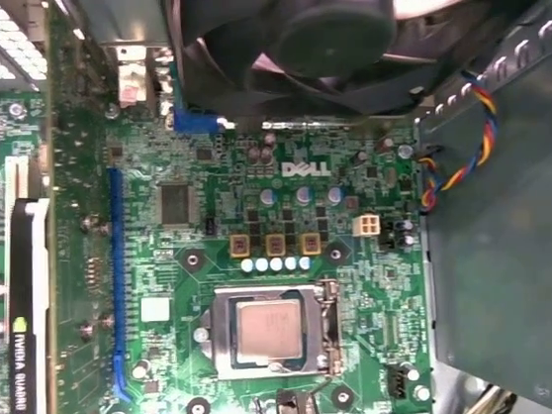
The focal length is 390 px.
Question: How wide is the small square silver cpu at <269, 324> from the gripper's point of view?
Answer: approx. 3.2 centimetres

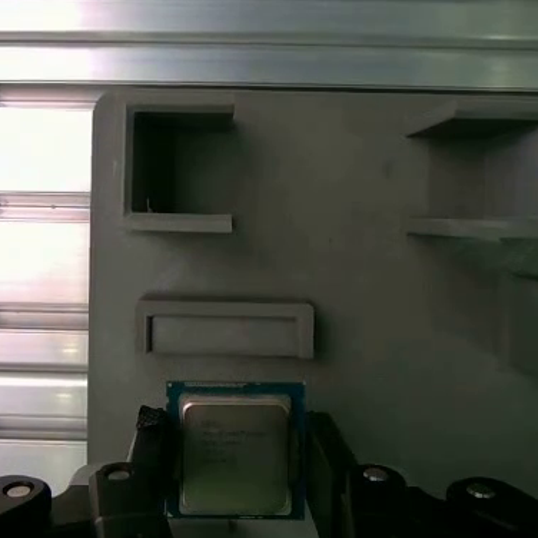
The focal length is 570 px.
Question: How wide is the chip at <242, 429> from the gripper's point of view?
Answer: approx. 3.0 centimetres

